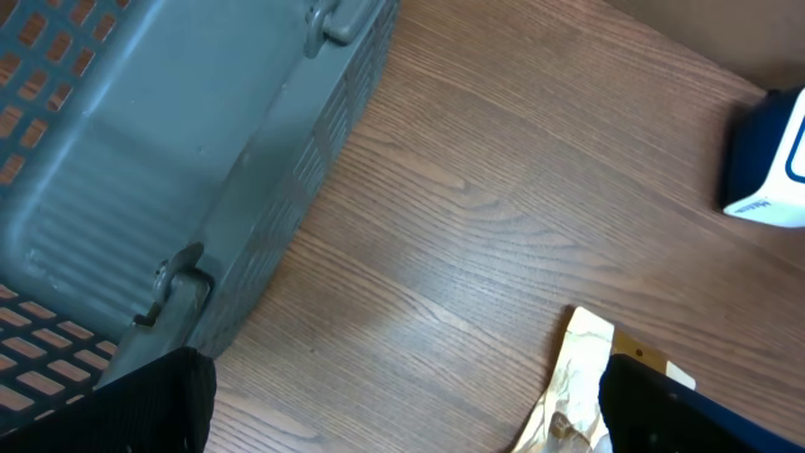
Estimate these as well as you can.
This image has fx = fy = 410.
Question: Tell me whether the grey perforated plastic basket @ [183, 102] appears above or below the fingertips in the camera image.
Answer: Above.

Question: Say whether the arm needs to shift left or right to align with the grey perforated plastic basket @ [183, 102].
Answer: Left.

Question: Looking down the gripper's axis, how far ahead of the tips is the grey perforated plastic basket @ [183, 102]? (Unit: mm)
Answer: Roughly 342 mm.

